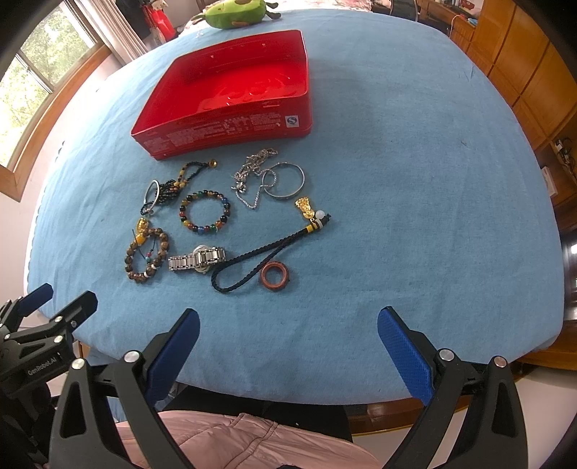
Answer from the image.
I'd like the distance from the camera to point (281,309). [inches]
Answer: Maybe 8.5 inches.
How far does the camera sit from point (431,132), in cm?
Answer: Depth: 24.4 centimetres.
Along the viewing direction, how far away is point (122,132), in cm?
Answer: Roughly 32.5 centimetres.
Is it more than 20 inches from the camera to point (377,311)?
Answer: no
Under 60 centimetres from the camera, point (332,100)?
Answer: yes
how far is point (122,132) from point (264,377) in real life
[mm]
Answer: Roughly 517 millimetres.
